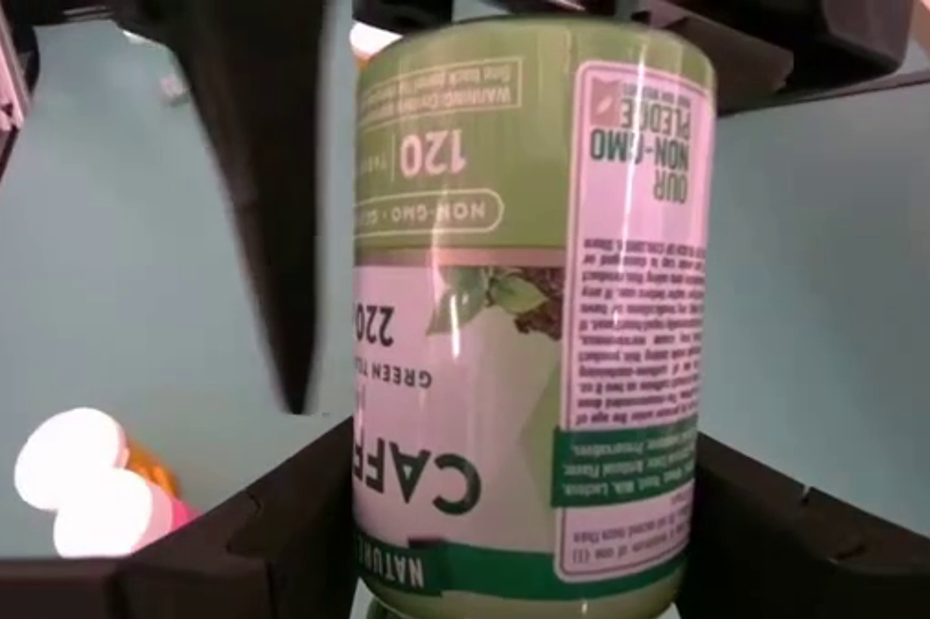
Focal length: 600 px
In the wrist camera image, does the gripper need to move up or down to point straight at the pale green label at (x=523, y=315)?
up

